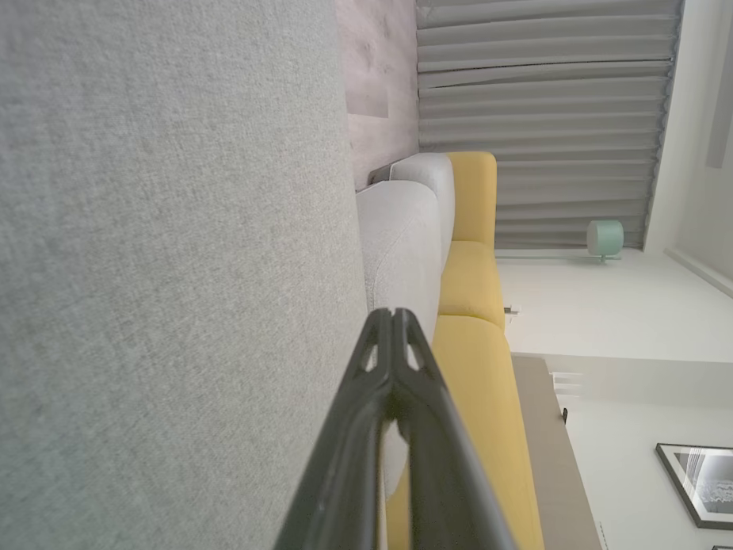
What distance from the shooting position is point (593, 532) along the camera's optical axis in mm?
1049

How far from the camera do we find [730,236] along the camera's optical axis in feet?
8.55

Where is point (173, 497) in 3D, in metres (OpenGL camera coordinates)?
(-0.076, -0.087, -0.150)

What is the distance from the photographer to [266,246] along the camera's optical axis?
0.704 ft

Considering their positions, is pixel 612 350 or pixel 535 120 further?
pixel 535 120

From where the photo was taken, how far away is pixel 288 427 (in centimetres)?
23.5

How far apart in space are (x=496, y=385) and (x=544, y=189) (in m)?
2.69

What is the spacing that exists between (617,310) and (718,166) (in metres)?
1.60

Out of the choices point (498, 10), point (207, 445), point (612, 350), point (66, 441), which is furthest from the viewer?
point (498, 10)

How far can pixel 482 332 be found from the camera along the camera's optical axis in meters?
1.60

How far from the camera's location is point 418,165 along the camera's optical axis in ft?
6.02

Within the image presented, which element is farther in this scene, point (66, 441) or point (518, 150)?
point (518, 150)

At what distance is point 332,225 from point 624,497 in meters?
1.78

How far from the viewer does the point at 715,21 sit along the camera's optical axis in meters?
2.67

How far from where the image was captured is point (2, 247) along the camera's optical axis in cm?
9.9

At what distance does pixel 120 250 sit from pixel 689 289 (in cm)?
336.5

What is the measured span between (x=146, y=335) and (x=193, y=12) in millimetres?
134

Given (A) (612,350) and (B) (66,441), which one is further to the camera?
(A) (612,350)

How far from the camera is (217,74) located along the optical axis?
17.9 cm

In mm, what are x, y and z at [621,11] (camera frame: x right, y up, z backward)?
(1951, 2026, -2829)

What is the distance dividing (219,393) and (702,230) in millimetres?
3942

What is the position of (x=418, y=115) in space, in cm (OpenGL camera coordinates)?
(46.0, 139.7, -340.3)

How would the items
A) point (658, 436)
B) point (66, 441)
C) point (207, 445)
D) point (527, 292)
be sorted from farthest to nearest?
point (527, 292)
point (658, 436)
point (207, 445)
point (66, 441)
